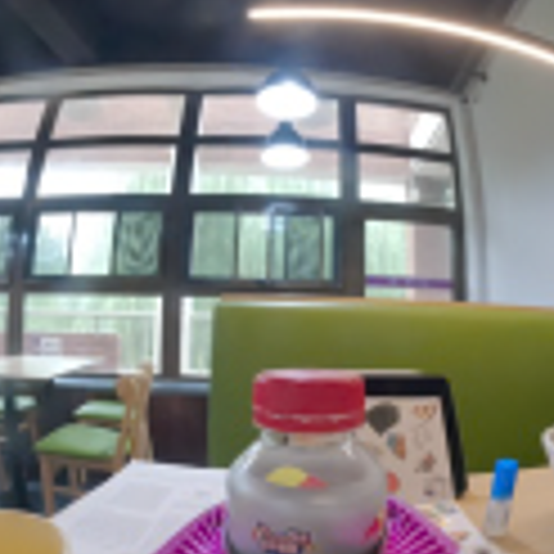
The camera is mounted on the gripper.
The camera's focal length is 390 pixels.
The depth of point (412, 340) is 1.03m.
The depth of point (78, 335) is 2.84m.
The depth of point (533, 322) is 1.01m.
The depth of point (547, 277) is 1.74m.
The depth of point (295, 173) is 3.10m.
